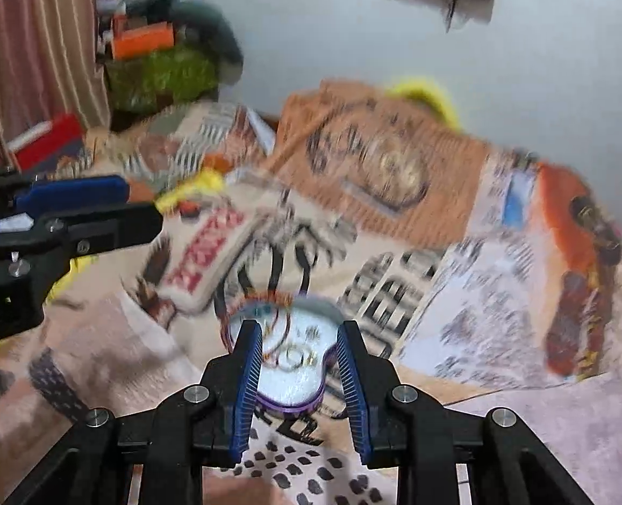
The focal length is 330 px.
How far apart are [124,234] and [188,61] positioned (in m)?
1.575

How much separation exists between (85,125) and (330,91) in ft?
4.772

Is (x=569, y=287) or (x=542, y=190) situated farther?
(x=542, y=190)

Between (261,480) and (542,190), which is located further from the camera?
(542,190)

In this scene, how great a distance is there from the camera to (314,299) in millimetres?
283

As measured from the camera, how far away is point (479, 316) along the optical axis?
1.002 ft

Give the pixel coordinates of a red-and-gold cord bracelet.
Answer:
(268, 319)

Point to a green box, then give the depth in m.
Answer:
[161,78], 1.232 m

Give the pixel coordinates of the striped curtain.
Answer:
(10, 29)

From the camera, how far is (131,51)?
1086 millimetres

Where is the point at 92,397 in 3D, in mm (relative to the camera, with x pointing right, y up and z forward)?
(-178, -121, 212)

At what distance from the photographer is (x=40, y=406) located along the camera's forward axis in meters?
0.194

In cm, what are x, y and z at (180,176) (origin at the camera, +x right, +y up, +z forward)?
(-35.0, 20.5, 83.1)

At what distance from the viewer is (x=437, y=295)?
0.326 metres

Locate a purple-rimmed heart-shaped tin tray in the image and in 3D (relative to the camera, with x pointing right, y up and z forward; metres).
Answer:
(290, 403), at (-0.014, -0.107, 0.219)

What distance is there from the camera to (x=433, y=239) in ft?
1.604

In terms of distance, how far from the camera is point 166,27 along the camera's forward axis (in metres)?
1.086

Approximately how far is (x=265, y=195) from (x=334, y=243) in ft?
0.565

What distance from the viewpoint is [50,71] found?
1.081m

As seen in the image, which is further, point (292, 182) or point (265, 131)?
point (265, 131)

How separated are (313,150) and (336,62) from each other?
1.004 metres
